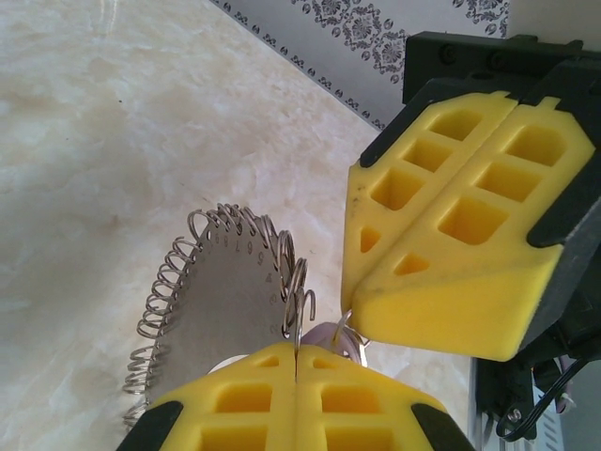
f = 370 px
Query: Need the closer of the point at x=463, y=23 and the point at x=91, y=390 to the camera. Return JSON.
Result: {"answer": "point at x=91, y=390"}
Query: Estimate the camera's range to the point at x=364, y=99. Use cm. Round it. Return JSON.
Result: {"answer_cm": 64}
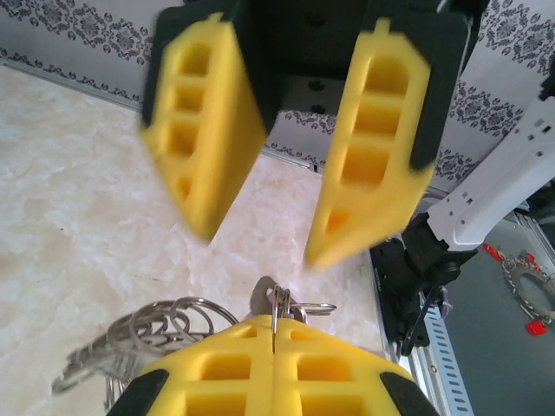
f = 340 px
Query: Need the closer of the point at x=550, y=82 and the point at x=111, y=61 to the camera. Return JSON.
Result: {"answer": "point at x=550, y=82"}
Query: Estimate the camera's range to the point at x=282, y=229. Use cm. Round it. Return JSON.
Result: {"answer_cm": 55}
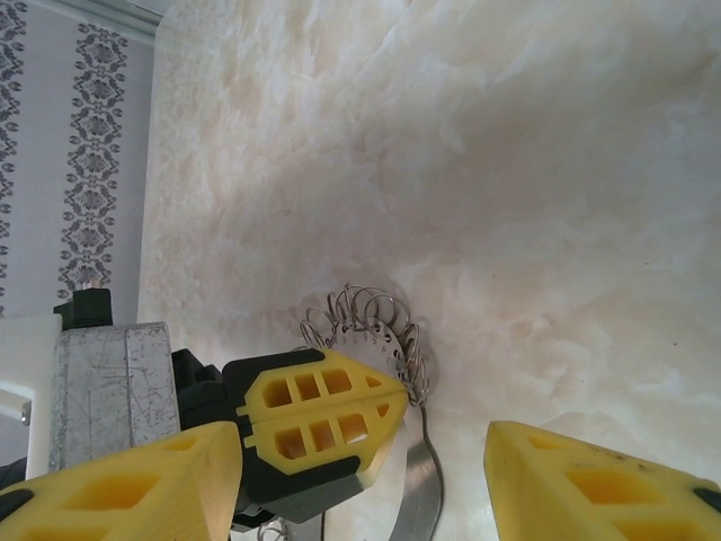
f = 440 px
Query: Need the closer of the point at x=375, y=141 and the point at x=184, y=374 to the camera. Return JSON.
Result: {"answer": "point at x=184, y=374"}
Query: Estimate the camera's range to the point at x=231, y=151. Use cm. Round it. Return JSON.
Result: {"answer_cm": 40}
